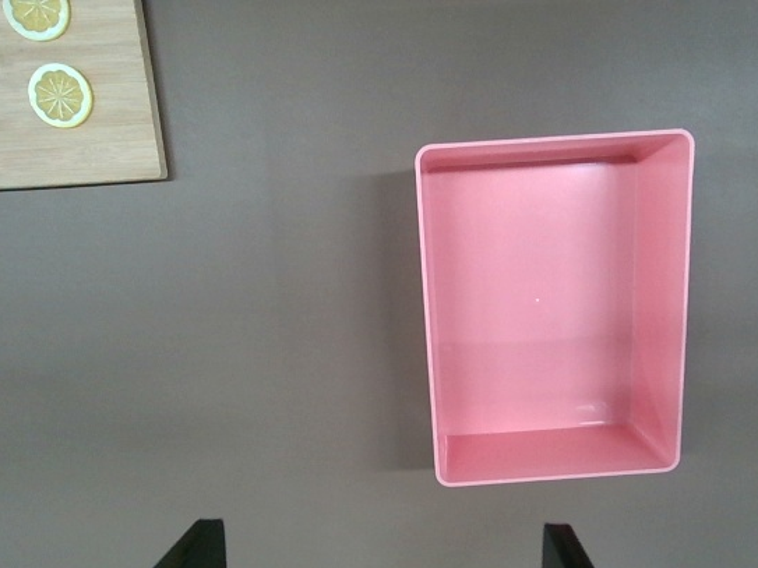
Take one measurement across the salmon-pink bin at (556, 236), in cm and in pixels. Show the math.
Actual size ≈ 25.7 cm
Edges: (426, 316), (685, 300)
Apparent size = sqrt((685 - 426)^2 + (316 - 300)^2) = 259 px
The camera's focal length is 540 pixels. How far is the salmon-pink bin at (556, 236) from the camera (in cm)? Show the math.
Distance from the camera = focal length * actual size / apparent size = 540 * 25.7 / 259 = 53.6 cm
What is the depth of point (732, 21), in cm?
52.6
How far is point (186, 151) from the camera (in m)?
0.547
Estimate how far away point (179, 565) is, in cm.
12.2
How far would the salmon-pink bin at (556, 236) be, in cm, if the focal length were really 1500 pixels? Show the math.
Distance from the camera = focal length * actual size / apparent size = 1500 * 25.7 / 259 = 148.8 cm
